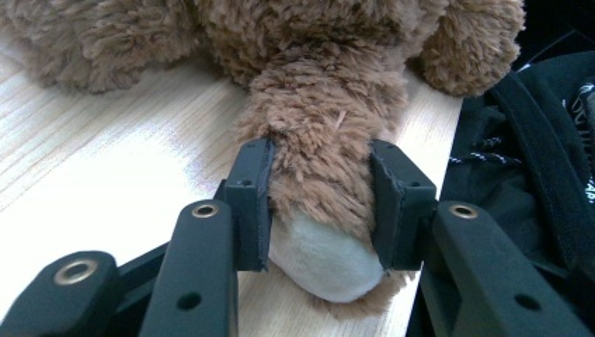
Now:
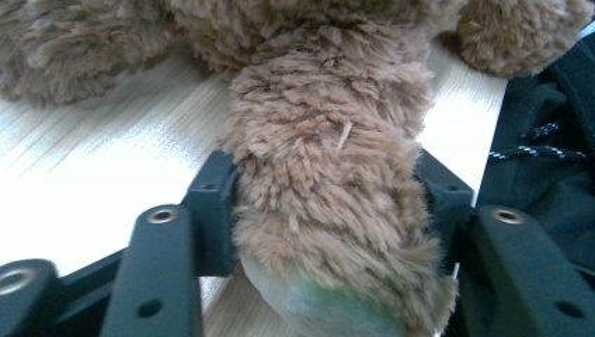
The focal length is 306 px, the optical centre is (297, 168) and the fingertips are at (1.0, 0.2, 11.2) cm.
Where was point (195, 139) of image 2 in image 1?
[207, 131]
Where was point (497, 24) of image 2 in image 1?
[451, 53]
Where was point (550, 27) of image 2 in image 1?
[489, 60]
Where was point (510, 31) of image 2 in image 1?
[460, 60]
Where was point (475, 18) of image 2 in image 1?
[435, 47]
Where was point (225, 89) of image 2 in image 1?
[234, 89]
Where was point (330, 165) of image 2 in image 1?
[329, 136]
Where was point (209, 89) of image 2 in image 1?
[219, 90]
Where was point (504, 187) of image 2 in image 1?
[461, 186]
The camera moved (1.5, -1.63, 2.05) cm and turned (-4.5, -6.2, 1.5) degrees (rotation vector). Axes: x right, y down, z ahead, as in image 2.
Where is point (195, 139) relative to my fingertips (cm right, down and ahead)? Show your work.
Same point in image 1: (207, 131)
Lens distortion: small
Without the rotation = (207, 131) rotated by (4.5, 6.2, -1.5) degrees = (240, 110)
Shift in x = 240 - 195 = 45 px
Pixels from centre = 240 - 297 = -57 px
Depth = (focal length * move right - pixels from centre * move ahead) / shift = (306 * 1.5 - (-57) * 2.05) / 45 = (459 - (-116.85)) / 45 = 575.85 / 45 = 12.8 cm
Right of the camera = (x - centre x) * depth / focal length = (195 - 297) * 12.8 / 306 = -4.3 cm
Down from the camera = (y - centre y) * depth / focal length = (139 - 168) * 12.8 / 306 = -1.2 cm
From the fingertips = (right, down, depth) - fingertips = (-4.3, -1.2, 12.8) - (1.0, 0.2, 11.2) = (-5.3, -1.4, 1.6) cm
Would the fingertips close on that exact spot? no
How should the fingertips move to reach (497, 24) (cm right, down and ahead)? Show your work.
Same point in image 1: (451, 53)
Lens distortion: small
Without the rotation = (451, 53) rotated by (4.5, 6.2, -1.5) degrees = (498, 11)
Shift in y = 11 - 24 = -13 px
Pixels from centre = 11 - 168 = -157 px
Depth = (focal length * move down - pixels from centre * move ahead) / shift = (306 * (-1.63) - (-157) * 2.05) / (-13) = (-498.78 - (-321.85)) / (-13) = -176.93 / (-13) = 13.6 cm
Right of the camera = (x - centre x) * depth / focal length = (497 - 297) * 13.6 / 306 = 8.9 cm
Down from the camera = (y - centre y) * depth / focal length = (24 - 168) * 13.6 / 306 = -6.4 cm
From the fingertips = (right, down, depth) - fingertips = (8.9, -6.4, 13.6) - (1.0, 0.2, 11.2) = (7.9, -6.6, 2.4) cm
Would the fingertips close on that exact spot? no
